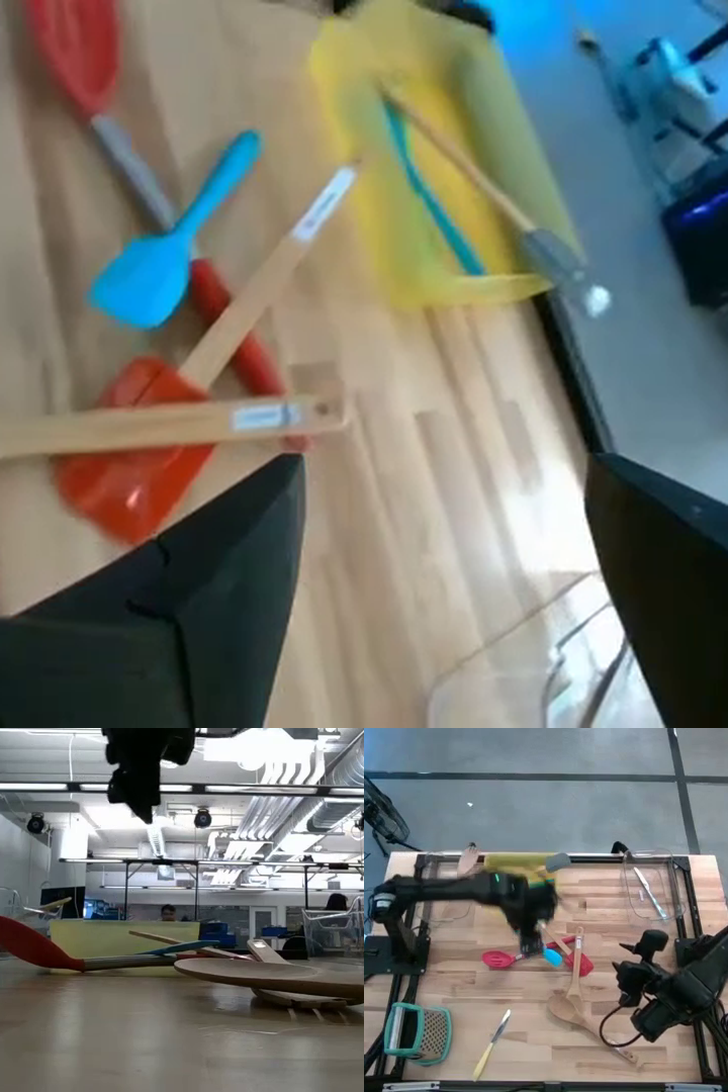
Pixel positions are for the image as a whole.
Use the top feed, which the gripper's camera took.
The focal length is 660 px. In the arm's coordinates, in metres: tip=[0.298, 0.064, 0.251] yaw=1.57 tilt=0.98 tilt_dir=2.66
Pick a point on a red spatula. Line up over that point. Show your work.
Red spatula: pixel (140, 476)
Where the gripper would land: (92, 616)
Gap right in the picture: about 0.007 m
Gap up in the picture: about 0.066 m
Picture right, in the arm's axes = (cos(yaw), sin(yaw)) = (cos(1.57), sin(1.57)) = (0.001, 1.000)
Picture up, in the arm's axes = (-sin(yaw), cos(yaw)) = (-1.000, 0.001)
Move = gap right * picture right + gap up * picture up = 0.007 * (0.001, 1.000) + 0.066 * (-1.000, 0.001) = (-0.066, 0.007) m
Target = tip + move = (0.298, 0.064) + (-0.066, 0.007) = (0.232, 0.071) m
Distance to move = sqrt((-0.066)^2 + 0.007^2) = 0.066 m
Already lined up (within 0.02 m)? 0.066 >= 0.02, so no
